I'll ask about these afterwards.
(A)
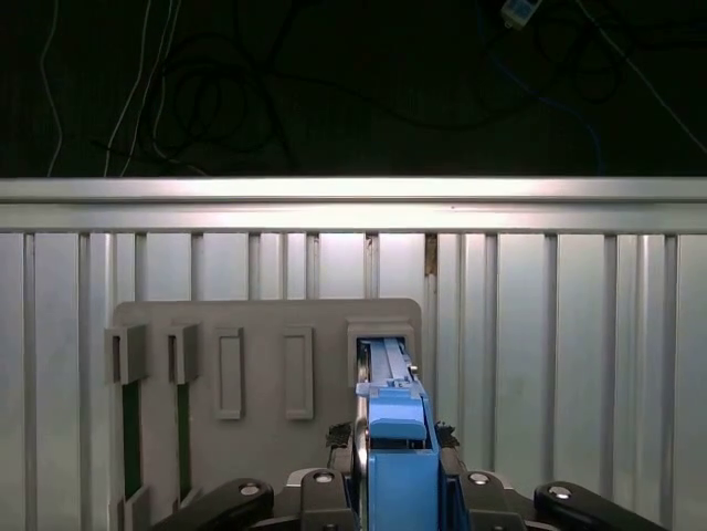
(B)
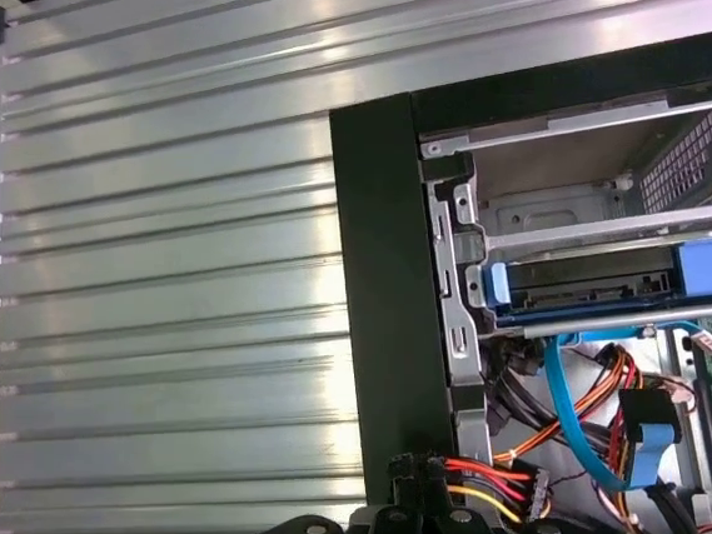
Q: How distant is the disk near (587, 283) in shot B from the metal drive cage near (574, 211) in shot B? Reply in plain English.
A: From the metal drive cage near (574, 211) in shot B to the disk near (587, 283) in shot B it is 6.6 in.
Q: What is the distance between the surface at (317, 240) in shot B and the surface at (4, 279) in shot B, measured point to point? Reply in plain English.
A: The straight-line distance between the surface at (317, 240) in shot B and the surface at (4, 279) in shot B is 11.8 in.
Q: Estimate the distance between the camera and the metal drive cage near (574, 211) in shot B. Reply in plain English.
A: The depth of the metal drive cage near (574, 211) in shot B is 13.6 in.
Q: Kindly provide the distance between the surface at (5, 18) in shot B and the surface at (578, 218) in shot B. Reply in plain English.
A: The distance of the surface at (5, 18) in shot B from the surface at (578, 218) in shot B is about 22.2 in.
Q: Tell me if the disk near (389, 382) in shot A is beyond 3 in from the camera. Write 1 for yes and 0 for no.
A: 1
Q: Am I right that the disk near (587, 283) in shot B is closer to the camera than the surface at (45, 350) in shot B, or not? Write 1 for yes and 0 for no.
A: 1
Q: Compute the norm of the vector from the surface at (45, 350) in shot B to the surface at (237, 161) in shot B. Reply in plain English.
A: distance from the surface at (45, 350) in shot B to the surface at (237, 161) in shot B is roughly 9.3 in
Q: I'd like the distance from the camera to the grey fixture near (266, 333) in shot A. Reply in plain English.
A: Along the camera's viewing axis, the grey fixture near (266, 333) in shot A is 11.3 in out.
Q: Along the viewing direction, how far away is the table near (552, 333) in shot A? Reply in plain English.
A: The estimated depth of the table near (552, 333) in shot A from the camera is 11.5 in.
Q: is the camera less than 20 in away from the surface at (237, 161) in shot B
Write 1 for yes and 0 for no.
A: 1
